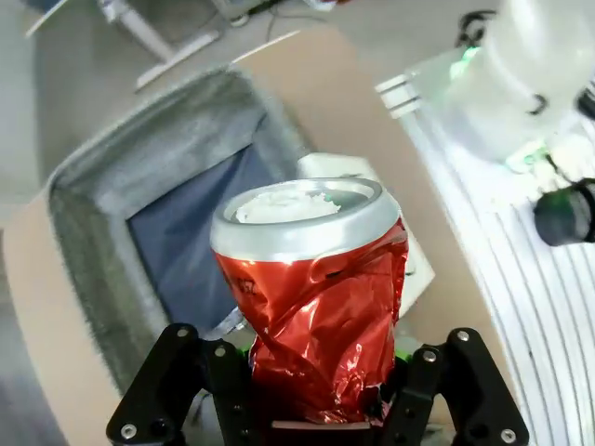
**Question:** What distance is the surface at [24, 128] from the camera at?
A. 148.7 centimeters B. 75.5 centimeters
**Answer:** A

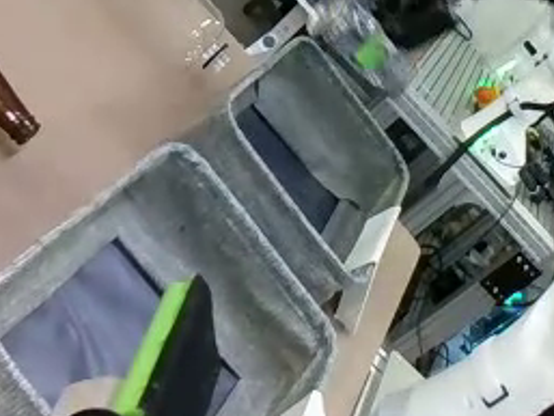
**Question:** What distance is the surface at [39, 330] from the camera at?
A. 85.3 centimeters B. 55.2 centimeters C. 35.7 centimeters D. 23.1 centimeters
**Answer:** B

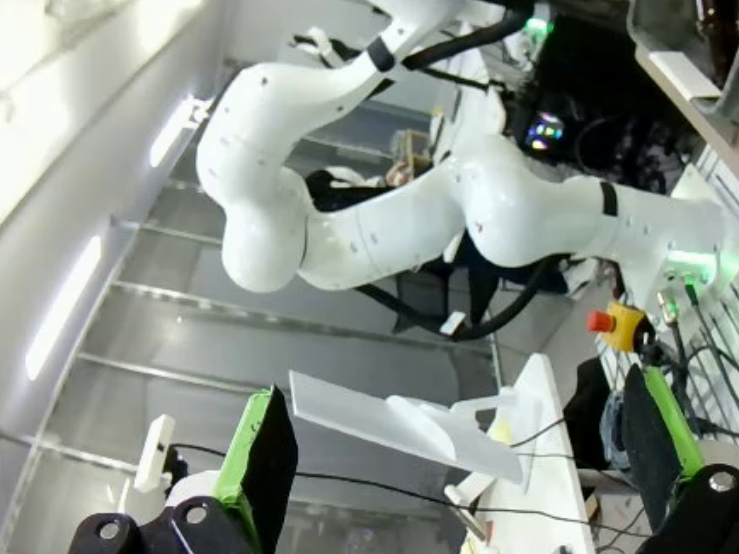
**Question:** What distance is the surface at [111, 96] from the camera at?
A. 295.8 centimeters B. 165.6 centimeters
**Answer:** A

